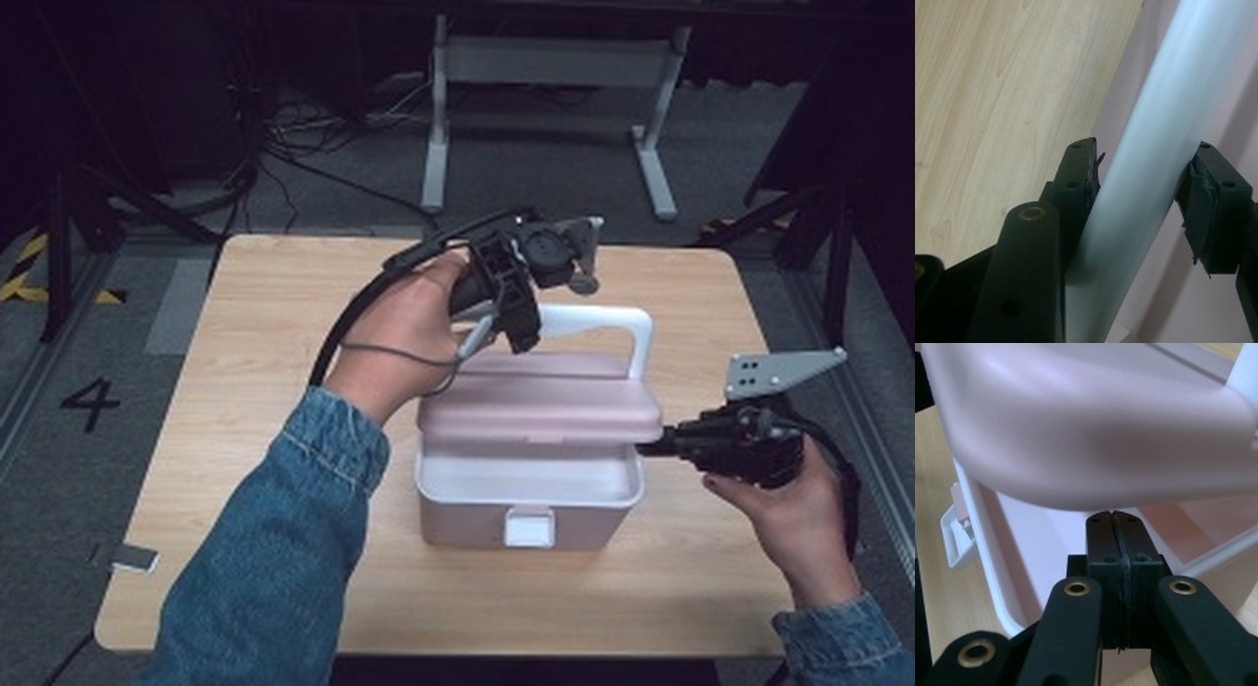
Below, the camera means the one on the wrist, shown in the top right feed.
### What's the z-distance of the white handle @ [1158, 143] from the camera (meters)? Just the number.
0.082

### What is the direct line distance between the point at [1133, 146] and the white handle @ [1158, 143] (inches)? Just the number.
0.3

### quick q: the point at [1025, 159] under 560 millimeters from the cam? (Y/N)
Y

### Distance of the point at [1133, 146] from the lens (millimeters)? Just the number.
84

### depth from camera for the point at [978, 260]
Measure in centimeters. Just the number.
7.1

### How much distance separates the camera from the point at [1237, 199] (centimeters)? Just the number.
7.6

